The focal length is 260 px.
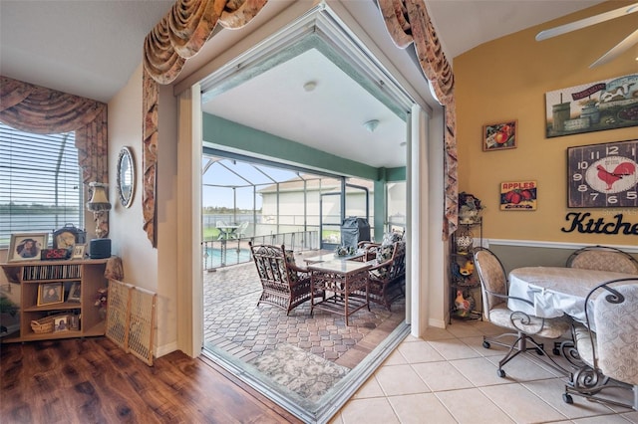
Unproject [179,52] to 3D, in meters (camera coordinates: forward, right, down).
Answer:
(1.47, -0.80, -0.92)

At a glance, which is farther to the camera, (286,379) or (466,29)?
(466,29)

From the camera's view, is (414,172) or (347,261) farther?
(347,261)

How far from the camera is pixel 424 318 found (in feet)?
8.67

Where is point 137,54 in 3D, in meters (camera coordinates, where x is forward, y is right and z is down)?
(2.22, -1.58, -1.37)

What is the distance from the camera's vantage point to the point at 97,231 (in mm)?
2736

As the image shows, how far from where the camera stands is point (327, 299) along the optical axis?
3549 millimetres

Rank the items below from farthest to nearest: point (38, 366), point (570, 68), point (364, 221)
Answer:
1. point (364, 221)
2. point (570, 68)
3. point (38, 366)

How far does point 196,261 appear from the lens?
7.02ft

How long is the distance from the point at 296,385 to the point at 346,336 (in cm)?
89

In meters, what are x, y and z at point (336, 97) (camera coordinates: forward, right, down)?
(3.19, 0.22, -1.44)

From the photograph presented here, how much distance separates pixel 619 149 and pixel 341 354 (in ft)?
10.1

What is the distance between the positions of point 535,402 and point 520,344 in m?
0.53

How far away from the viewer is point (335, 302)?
3.50m

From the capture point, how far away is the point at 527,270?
2.22 metres

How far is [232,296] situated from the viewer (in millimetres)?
3869

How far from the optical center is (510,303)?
6.52ft

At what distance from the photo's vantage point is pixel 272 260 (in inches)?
122

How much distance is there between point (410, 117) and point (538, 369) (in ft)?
7.97

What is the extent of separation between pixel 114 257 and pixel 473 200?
12.4 feet

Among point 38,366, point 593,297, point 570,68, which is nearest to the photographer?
point 593,297

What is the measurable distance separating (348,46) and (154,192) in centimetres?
181

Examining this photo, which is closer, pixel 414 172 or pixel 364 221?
pixel 414 172
